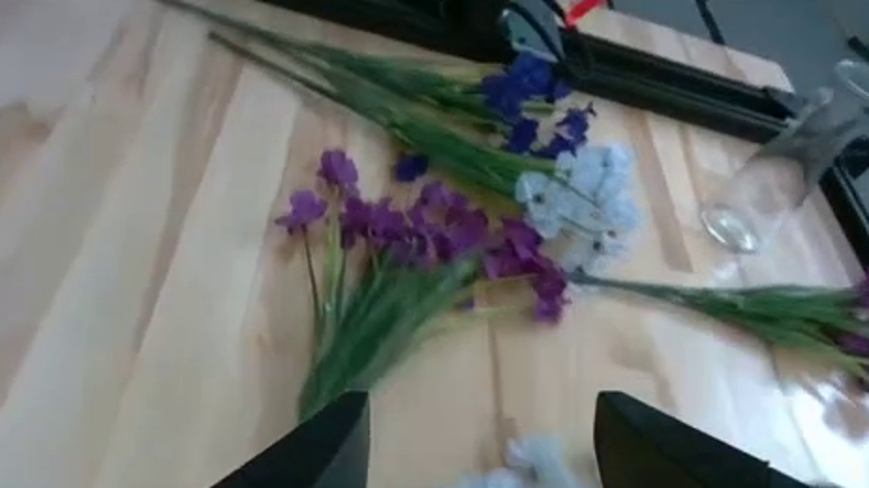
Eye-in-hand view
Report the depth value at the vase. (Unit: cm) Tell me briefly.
About 45.8 cm from the camera.
